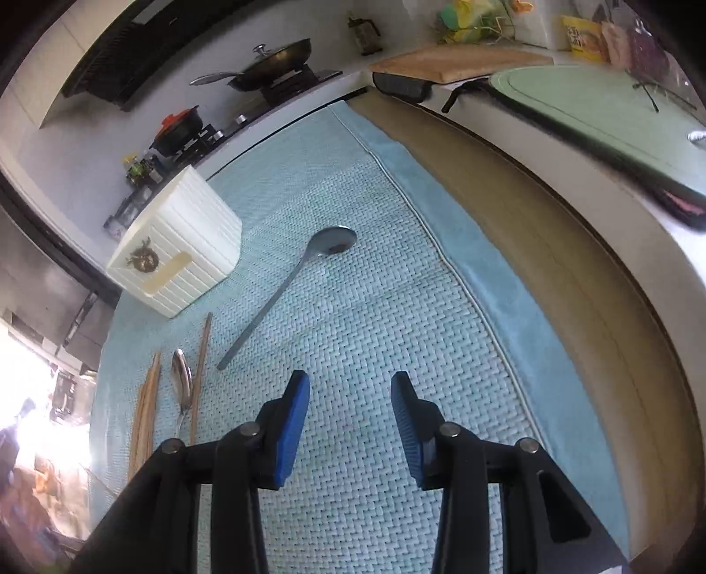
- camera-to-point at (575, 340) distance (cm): 11.6
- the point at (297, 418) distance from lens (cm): 9.2
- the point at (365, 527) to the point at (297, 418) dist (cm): 8.9
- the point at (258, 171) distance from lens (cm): 46.4
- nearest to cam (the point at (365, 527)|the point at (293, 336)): point at (365, 527)
